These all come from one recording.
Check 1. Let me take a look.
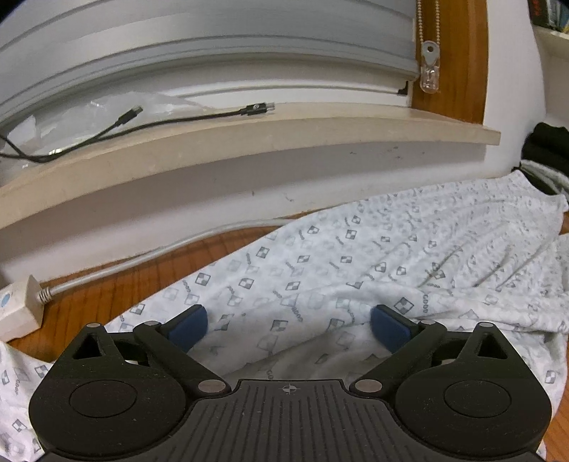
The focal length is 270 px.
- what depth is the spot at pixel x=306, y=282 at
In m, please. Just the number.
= 0.192
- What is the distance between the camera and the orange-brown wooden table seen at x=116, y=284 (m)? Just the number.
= 0.200
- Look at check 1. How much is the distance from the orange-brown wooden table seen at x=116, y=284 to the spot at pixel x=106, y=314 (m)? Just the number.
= 0.034
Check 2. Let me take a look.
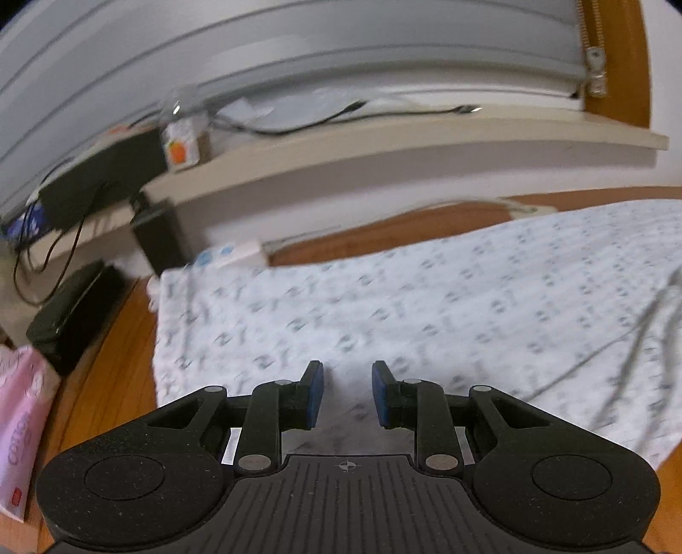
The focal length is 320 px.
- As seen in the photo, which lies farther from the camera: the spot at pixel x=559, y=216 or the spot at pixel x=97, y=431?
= spot at pixel x=559, y=216
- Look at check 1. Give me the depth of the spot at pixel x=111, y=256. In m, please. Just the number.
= 0.226
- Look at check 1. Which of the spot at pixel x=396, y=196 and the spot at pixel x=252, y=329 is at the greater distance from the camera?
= spot at pixel x=396, y=196
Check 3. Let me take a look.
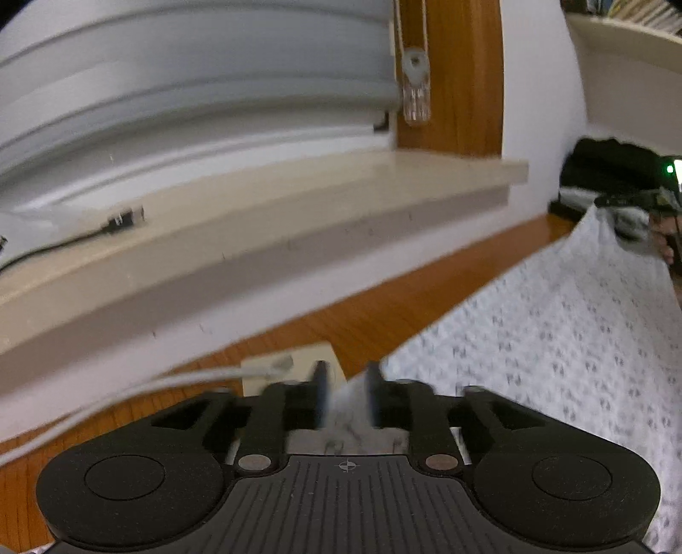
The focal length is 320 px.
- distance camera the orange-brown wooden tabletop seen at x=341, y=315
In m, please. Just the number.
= 0.269
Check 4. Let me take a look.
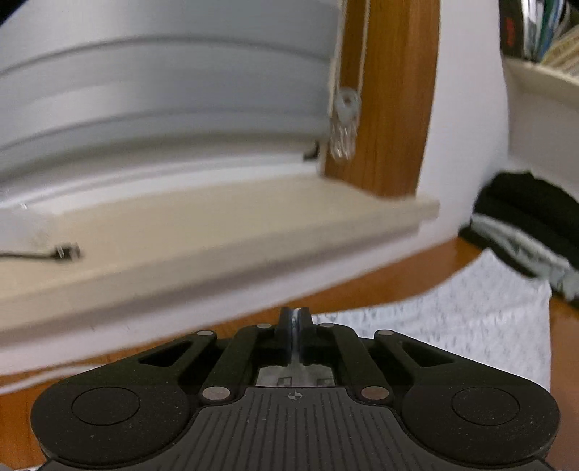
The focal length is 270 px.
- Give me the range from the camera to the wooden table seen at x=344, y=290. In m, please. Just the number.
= 0.336
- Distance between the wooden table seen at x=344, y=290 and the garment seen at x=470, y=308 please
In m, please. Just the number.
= 0.173
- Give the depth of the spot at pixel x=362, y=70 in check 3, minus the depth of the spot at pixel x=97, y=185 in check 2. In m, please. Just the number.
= 0.053
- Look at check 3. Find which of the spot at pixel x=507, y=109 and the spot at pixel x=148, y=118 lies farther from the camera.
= spot at pixel x=507, y=109
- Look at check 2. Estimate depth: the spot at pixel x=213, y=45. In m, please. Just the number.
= 0.280
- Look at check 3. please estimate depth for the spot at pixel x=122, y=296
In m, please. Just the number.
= 0.134
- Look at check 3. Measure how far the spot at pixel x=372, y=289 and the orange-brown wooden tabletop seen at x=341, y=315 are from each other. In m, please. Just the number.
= 0.049
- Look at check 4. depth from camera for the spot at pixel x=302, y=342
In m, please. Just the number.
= 0.096
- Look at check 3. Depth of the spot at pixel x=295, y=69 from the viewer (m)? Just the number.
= 0.246
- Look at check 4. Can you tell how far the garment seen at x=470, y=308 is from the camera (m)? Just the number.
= 0.287
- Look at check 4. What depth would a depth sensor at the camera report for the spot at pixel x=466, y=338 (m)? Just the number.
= 0.245
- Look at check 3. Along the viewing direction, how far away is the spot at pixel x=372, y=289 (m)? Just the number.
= 0.303
